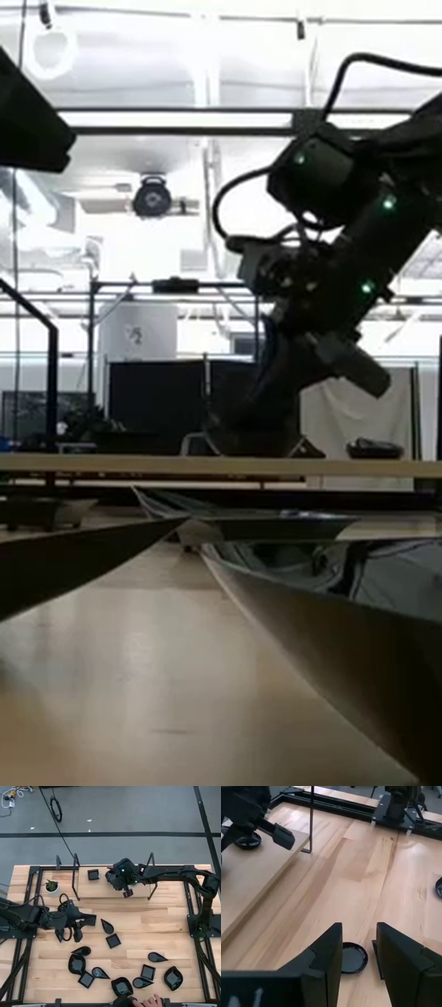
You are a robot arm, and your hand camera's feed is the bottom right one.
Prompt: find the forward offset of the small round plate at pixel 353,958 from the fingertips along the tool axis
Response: 0.153 m.

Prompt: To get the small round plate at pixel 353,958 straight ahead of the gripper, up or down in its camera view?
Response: Down.

